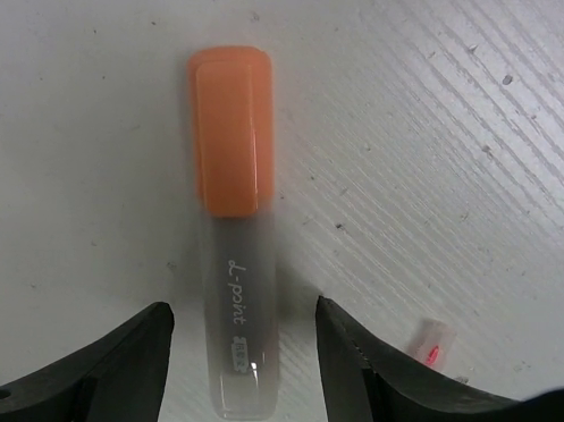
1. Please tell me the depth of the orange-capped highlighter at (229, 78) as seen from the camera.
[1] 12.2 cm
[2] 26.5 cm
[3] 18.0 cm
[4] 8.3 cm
1
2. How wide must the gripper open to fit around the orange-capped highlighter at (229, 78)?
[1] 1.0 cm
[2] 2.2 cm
2
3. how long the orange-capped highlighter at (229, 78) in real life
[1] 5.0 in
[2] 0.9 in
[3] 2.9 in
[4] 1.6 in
1
